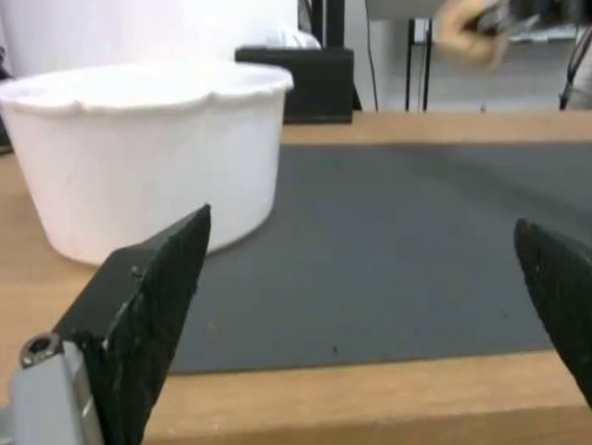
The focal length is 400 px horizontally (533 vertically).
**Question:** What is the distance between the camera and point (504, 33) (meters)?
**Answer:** 0.382 meters

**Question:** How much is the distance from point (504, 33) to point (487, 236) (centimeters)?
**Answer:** 17.1 centimeters

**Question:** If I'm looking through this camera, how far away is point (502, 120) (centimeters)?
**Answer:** 71.4 centimeters

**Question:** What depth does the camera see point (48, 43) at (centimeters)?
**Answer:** 78.0 centimeters

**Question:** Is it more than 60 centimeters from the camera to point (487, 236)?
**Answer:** nope

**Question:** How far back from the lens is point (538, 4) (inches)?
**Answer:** 13.7 inches

